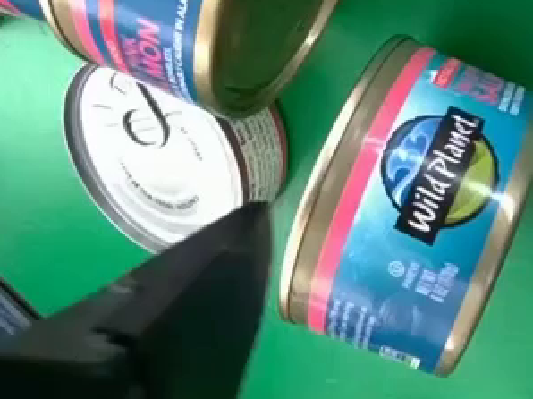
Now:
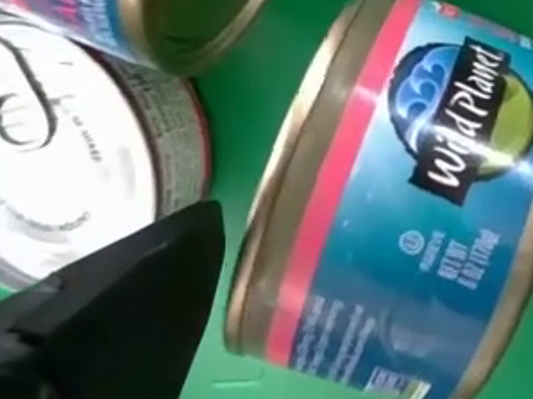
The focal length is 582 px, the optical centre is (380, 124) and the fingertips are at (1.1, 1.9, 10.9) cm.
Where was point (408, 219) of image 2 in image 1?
[394, 254]
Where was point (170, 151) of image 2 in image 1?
[253, 153]
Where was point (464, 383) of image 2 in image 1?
[442, 361]
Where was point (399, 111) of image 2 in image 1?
[389, 175]
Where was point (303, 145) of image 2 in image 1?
[326, 187]
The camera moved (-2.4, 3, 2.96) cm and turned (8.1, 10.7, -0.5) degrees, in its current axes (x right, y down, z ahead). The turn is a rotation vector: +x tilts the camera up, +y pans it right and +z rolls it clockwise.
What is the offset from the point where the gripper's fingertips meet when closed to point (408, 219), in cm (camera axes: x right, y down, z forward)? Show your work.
Same point in image 1: (394, 254)
Lens distortion: small
With the camera's turn undone = (394, 254) rotated by (-8.1, -10.7, 0.5) degrees = (281, 346)
Parallax in x = 281 − 408 = -127 px
Pixels from centre = 281 − 380 = -99 px
Depth = (focal length × move right − pixels from centre × move ahead) / parallax = (582 × (-2.4) − (-99) × 2.96) / (-127) = (-1396.8 − (-293.04)) / (-127) = -1103.76 / (-127) = 8.7 cm
Right of the camera = (x − centre x) × depth / focal length = (408 − 380) × 8.7 / 582 = 0.4 cm
Down from the camera = (y − centre y) × depth / focal length = (219 − 124) × 8.7 / 582 = 1.4 cm
Offset = (right, down, depth) − fingertips = (0.4, 1.4, 8.7) − (1.1, 1.9, 10.9) = (-0.7, -0.5, -2.2) cm
If I closed now, would that point be between the fingertips? maybe
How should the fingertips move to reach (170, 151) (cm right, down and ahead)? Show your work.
Same point in image 1: (253, 153)
Lens distortion: small
With the camera's turn undone = (253, 153) rotated by (-8.1, -10.7, 0.5) degrees = (129, 240)
Parallax in y = 240 − 151 = 89 px
Pixels from centre = 240 − 124 = 116 px
Depth = (focal length × move down − pixels from centre × move ahead) / parallax = (582 × 3 − 116 × 2.96) / 89 = (1746 − 343.36) / 89 = 1402.64 / 89 = 15.8 cm
Right of the camera = (x − centre x) × depth / focal length = (170 − 380) × 15.8 / 582 = -5.7 cm
Down from the camera = (y − centre y) × depth / focal length = (151 − 124) × 15.8 / 582 = 0.7 cm
Offset = (right, down, depth) − fingertips = (-5.7, 0.7, 15.8) − (1.1, 1.9, 10.9) = (-6.8, -1.2, 4.9) cm
If I closed now, would that point be between the fingertips? no
